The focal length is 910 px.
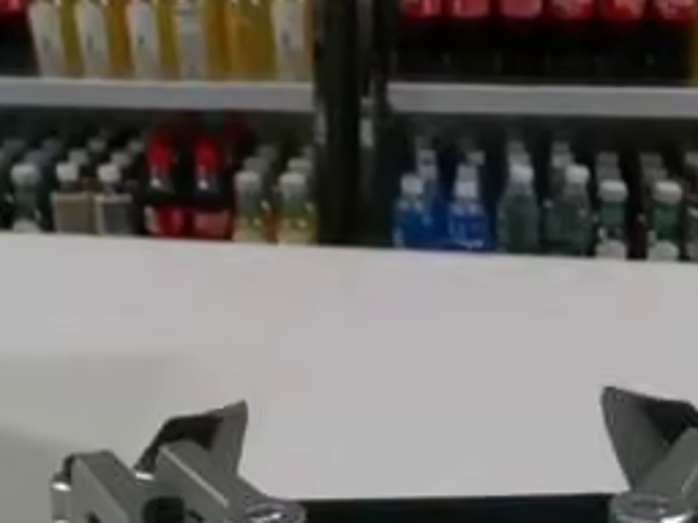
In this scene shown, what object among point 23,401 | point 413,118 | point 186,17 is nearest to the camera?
point 23,401

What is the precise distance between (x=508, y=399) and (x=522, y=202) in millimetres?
899

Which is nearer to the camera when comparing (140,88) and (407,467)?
(407,467)

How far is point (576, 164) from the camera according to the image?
1432 mm

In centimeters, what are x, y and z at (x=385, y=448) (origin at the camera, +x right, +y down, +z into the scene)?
(1.8, 8.7, 42.6)

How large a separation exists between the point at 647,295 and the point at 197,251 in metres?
0.299

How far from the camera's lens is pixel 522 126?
1503 millimetres

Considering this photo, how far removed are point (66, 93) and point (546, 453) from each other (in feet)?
3.676

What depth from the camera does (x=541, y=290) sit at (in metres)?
0.563

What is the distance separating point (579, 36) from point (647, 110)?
0.142m

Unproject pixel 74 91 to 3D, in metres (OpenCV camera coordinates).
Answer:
(-0.402, -0.252, 1.351)

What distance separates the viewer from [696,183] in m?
1.335

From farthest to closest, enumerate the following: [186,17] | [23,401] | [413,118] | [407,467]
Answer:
1. [413,118]
2. [186,17]
3. [23,401]
4. [407,467]

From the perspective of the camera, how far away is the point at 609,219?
4.316ft

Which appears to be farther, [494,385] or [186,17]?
[186,17]

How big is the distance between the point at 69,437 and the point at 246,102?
939mm

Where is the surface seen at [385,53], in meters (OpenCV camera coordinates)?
(0.054, -0.297, 1.277)

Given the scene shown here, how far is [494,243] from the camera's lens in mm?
1382

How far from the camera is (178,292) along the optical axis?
0.576 meters

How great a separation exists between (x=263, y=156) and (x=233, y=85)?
180 mm

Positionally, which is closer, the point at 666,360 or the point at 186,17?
the point at 666,360

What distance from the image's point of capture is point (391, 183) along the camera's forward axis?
1370mm

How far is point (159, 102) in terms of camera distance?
133.7 centimetres
